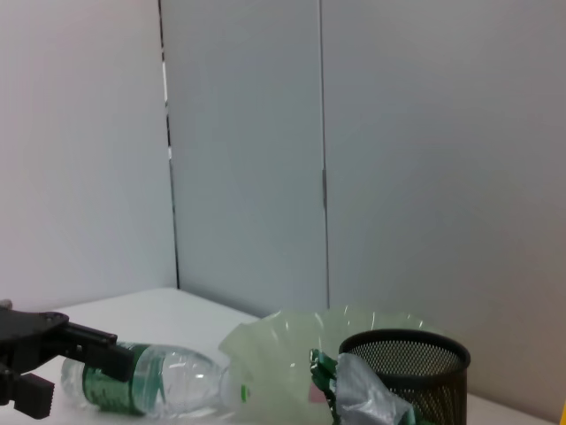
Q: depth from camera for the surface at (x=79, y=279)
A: 87.7 cm
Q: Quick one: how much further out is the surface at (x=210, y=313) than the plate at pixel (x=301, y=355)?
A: 23.1 cm
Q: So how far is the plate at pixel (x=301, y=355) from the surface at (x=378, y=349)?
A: 19.5 cm
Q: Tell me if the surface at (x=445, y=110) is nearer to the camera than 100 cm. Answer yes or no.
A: yes
